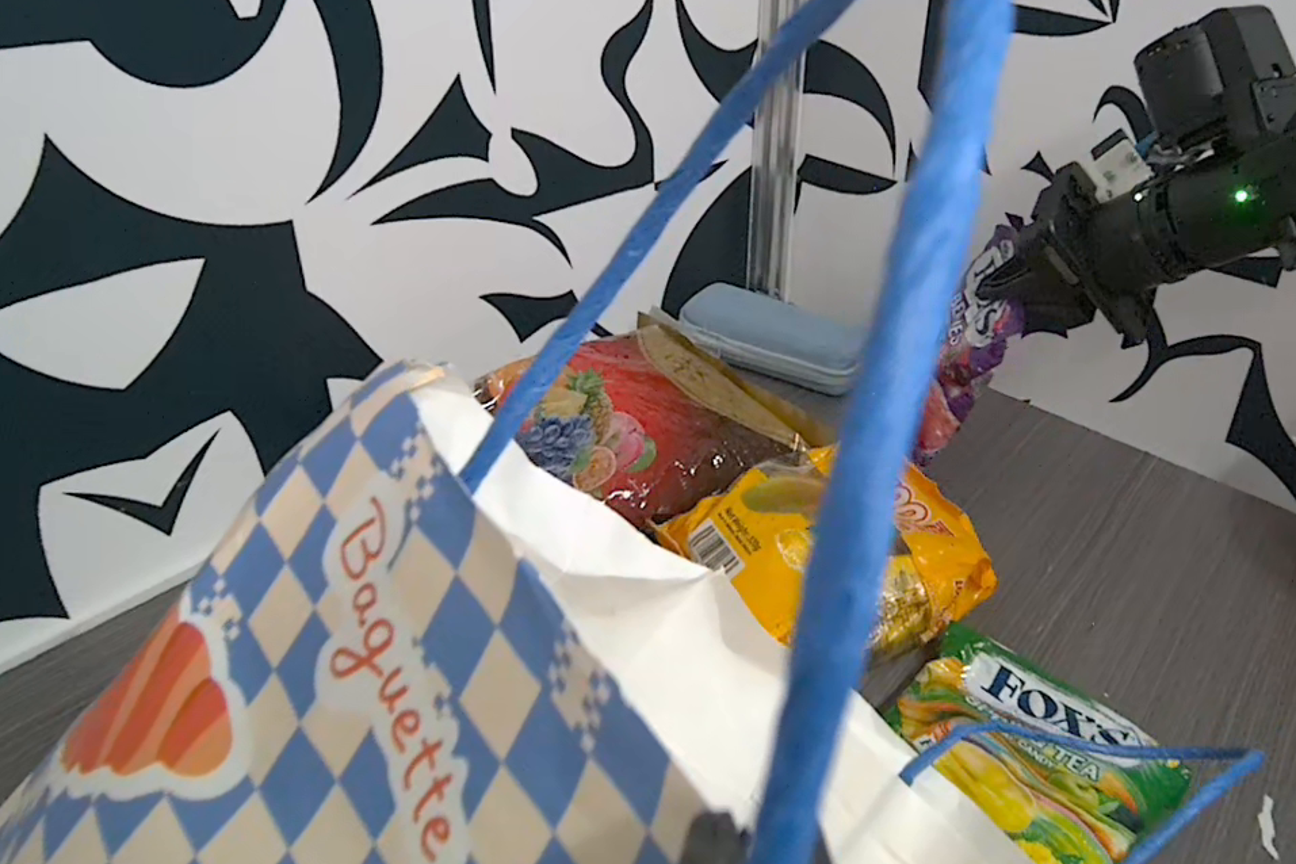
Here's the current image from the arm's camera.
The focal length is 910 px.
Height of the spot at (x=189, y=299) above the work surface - 14.2 centimetres
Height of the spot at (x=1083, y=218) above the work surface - 20.5 centimetres
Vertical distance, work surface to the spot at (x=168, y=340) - 12.3 centimetres
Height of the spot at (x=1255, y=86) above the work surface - 29.6 centimetres
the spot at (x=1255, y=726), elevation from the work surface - 0.0 centimetres
